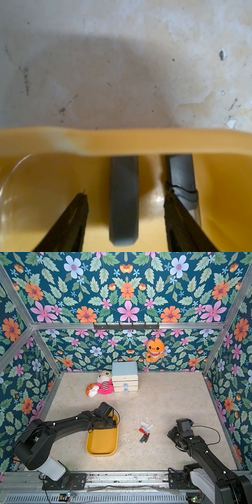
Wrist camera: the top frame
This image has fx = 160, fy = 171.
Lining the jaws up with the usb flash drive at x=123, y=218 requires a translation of 0.3 centimeters to the left and 1.3 centimeters down.
